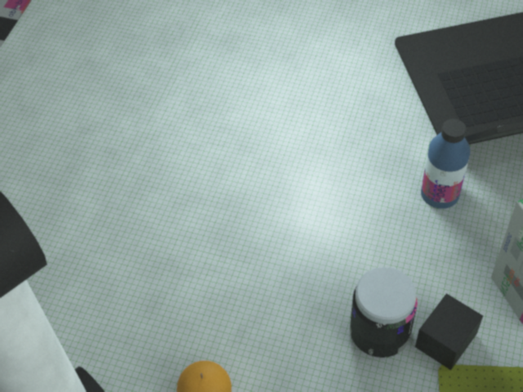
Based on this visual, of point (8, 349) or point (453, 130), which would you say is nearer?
point (8, 349)

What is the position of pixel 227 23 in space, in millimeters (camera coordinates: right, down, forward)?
(-56, -285, 1486)

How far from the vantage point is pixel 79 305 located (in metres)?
1.183

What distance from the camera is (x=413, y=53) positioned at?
4.640 ft

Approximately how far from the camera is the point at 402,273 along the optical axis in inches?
42.40

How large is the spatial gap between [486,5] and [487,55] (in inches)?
5.03

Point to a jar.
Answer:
(382,312)

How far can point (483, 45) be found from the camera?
142.0cm

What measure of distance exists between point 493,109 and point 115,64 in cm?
59.3

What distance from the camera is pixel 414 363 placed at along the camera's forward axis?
1119 millimetres

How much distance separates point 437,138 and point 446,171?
0.148 ft

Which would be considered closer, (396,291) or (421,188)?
(396,291)

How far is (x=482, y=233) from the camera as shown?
1.227 metres

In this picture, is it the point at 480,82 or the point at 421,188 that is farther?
the point at 480,82

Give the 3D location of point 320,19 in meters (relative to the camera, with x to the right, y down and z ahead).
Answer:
(0.098, -0.291, 1.484)

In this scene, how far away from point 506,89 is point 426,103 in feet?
0.407

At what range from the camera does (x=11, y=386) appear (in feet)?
2.498

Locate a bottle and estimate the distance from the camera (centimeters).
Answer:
(445, 166), 117.7 centimeters

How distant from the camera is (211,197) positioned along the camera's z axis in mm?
1279
